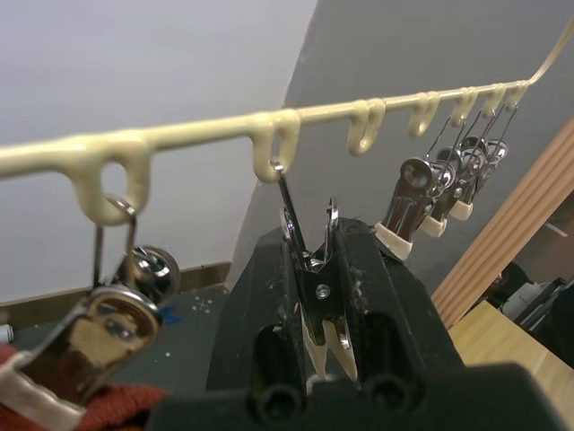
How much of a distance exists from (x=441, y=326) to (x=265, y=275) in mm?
37

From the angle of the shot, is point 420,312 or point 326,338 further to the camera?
point 326,338

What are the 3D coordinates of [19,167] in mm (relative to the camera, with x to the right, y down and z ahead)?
(-38, -6, 48)

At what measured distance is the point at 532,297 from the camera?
1.214 m

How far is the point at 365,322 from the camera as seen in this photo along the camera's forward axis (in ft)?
0.213

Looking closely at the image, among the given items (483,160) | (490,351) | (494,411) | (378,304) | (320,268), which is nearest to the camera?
(494,411)

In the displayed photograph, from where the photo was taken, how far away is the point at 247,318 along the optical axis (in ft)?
0.226

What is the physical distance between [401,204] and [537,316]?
121.9 centimetres

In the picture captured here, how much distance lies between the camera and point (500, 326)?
1.557 ft

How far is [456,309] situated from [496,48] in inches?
15.80

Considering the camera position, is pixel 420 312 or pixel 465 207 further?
pixel 465 207

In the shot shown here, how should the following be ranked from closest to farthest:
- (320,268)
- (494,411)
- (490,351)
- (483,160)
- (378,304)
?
(494,411) → (378,304) → (320,268) → (483,160) → (490,351)

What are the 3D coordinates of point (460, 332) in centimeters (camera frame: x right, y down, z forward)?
(21.4, 15.3, 45.1)

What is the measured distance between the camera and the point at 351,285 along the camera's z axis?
0.071 meters

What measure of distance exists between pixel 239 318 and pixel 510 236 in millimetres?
380

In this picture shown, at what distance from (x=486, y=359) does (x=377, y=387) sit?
477 mm

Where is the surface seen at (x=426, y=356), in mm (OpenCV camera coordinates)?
(23, 25, 61)

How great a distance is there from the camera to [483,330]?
18.22 inches

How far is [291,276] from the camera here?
79 mm

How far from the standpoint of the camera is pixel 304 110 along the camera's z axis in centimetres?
7.6

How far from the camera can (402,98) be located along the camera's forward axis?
0.333 feet

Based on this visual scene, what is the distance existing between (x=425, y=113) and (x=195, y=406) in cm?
10.1

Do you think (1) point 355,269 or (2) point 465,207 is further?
(2) point 465,207
